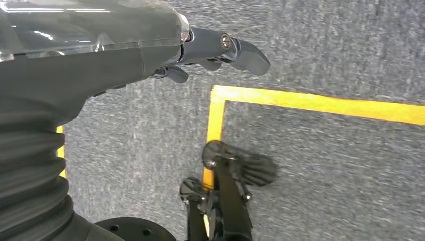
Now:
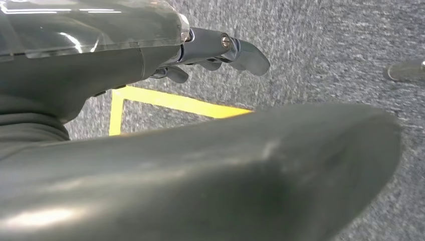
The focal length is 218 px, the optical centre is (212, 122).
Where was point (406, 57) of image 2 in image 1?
out of view
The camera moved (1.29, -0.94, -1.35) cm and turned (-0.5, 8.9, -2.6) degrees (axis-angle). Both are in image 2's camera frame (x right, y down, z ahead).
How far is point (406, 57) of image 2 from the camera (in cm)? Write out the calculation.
Same point in image 1: out of view, so can't triangulate
Estimated depth ~ 10.8 cm
